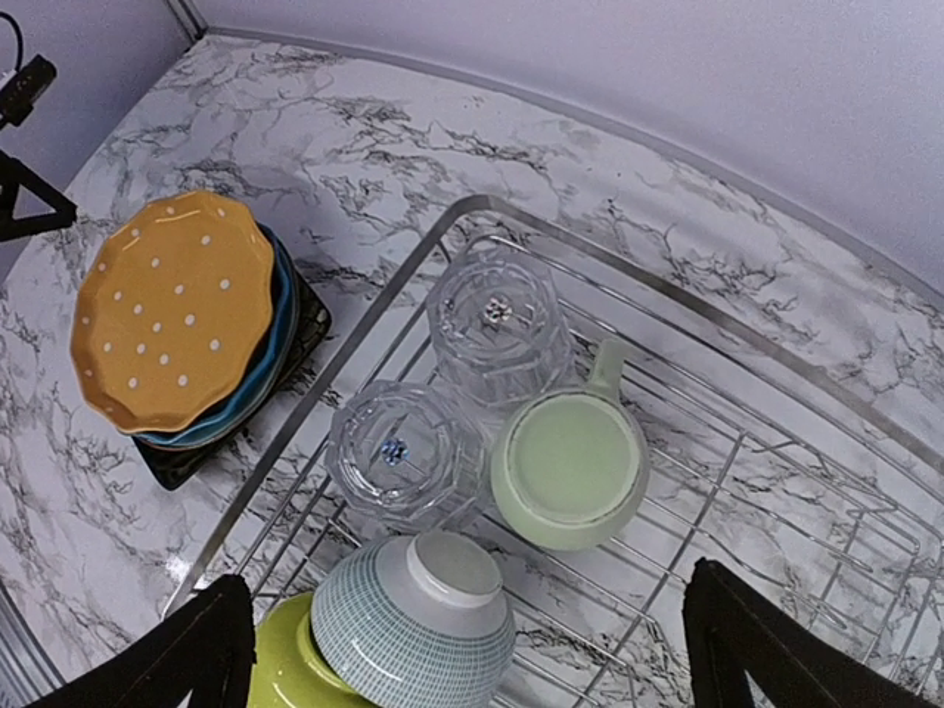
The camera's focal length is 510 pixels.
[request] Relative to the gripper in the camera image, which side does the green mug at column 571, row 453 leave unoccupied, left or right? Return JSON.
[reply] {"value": "left"}
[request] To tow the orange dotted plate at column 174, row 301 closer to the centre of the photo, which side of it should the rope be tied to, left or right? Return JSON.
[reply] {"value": "right"}
